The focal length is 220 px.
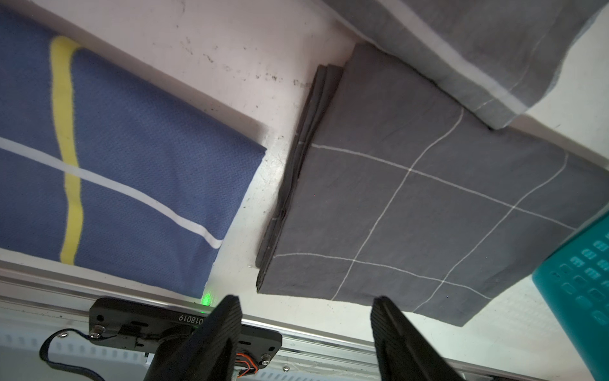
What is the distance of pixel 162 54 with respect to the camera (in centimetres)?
11.8

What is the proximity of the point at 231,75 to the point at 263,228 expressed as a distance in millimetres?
111

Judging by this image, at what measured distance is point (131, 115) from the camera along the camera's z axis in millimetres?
121

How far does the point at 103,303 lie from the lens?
0.694ft

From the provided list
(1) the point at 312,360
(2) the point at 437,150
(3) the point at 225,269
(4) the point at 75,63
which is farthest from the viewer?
(1) the point at 312,360

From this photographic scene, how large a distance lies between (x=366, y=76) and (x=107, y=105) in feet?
0.476

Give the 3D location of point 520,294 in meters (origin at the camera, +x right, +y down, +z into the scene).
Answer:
(0.256, 0.116, 0.256)

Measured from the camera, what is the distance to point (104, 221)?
16.2cm

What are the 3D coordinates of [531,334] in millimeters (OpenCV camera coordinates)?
(323, 192, 309)

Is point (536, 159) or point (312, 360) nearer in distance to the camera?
point (536, 159)

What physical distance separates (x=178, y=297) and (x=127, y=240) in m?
0.086

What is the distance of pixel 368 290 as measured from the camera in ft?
0.700

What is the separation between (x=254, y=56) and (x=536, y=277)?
328 millimetres

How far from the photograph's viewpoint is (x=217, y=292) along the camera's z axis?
22.4 cm

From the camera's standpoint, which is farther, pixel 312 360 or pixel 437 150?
pixel 312 360

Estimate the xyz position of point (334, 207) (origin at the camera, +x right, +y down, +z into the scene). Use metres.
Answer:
(0.023, 0.011, 0.161)

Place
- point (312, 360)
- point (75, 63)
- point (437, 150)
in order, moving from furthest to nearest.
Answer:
1. point (312, 360)
2. point (437, 150)
3. point (75, 63)

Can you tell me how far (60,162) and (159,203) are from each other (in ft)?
0.196

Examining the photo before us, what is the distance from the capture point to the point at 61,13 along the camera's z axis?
107 millimetres

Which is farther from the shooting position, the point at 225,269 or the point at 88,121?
the point at 225,269

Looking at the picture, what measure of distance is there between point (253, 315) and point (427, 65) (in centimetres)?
26.7

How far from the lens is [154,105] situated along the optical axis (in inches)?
4.67

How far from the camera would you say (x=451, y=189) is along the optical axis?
164mm
